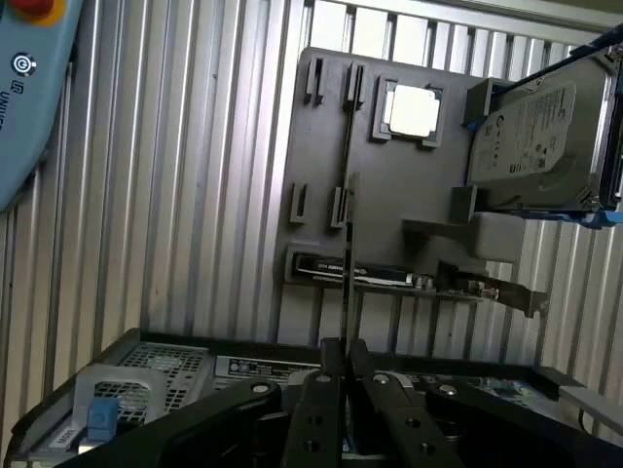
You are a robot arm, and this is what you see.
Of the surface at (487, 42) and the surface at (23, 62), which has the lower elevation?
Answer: the surface at (487, 42)
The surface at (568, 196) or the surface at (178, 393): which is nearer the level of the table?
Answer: the surface at (178, 393)
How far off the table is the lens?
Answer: 35.9 cm
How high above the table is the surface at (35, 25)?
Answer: 4.4 cm
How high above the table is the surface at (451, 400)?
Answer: 27.0 cm
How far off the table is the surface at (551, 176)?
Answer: 12.1 cm
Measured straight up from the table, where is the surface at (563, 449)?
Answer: 29.3 cm
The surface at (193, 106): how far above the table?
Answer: 0.0 cm
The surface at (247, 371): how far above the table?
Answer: 1.7 cm
